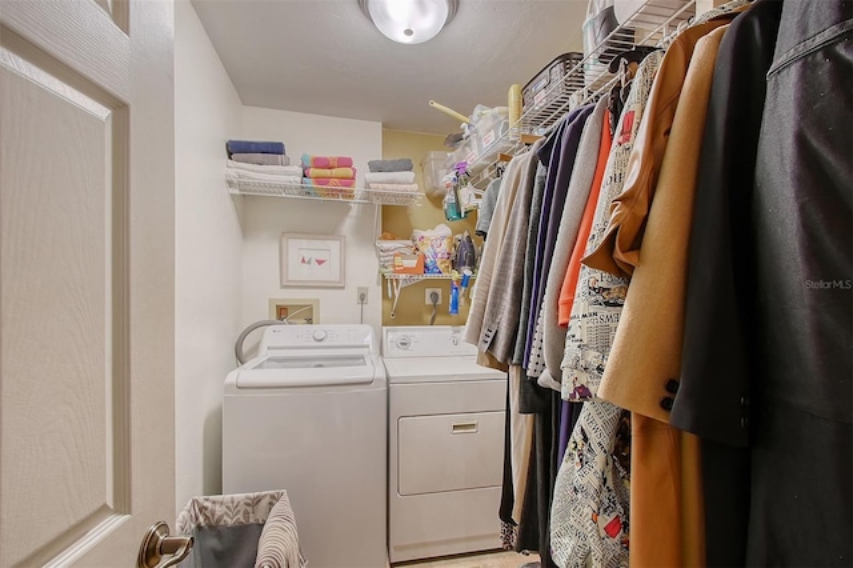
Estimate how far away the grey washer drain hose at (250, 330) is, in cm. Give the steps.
Edge pixels: (238, 365), (283, 321)
Actual span ≈ 36.4 cm
Span in pixels = √((283 - 238)² + (365 - 321)²) = 63 px
Focal length ≈ 330 px
Distance = focal length × actual span / span in pixels = 330 × 36.4 / 63 = 190.7 cm
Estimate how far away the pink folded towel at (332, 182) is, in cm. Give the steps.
Edge pixels: (303, 181), (355, 183)
Actual span ≈ 29.6 cm
Span in pixels = √((355 - 303)² + (183 - 181)²) = 52 px
Distance = focal length × actual span / span in pixels = 330 × 29.6 / 52 = 187.8 cm
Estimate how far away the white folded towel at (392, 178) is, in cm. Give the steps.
Edge pixels: (364, 177), (415, 177)
Actual span ≈ 29.9 cm
Span in pixels = 415 - 364 = 51 px
Distance = focal length × actual span / span in pixels = 330 × 29.9 / 51 = 193.5 cm
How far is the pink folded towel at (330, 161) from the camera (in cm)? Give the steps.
Edge pixels: (301, 160), (353, 163)
Actual span ≈ 30.0 cm
Span in pixels = √((353 - 301)² + (163 - 160)²) = 52 px
Distance = focal length × actual span / span in pixels = 330 × 30.0 / 52 = 190.4 cm
